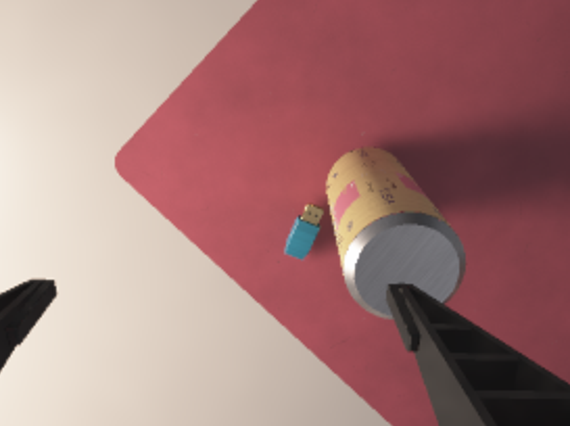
Q: Going by depth from the camera, is the plug near column 303, row 232 the nearer one relative to the can near column 389, row 232? True or false?
A: False
Q: How far does the camera sit from point column 305, row 205? [mm]
A: Its depth is about 353 millimeters.
Q: The can near column 389, row 232 from the plug near column 303, row 232, distance? [mm]
A: They're about 138 millimeters apart.
Q: What's the depth of point column 111, row 308 in this frame? [mm]
A: Looks like 384 millimeters.
Q: Can you tell how far point column 78, row 358 is from the camera? [mm]
A: About 401 millimeters from the camera.
Q: At what distance from the camera does point column 90, row 203 appear? [mm]
A: Depth: 355 millimeters.
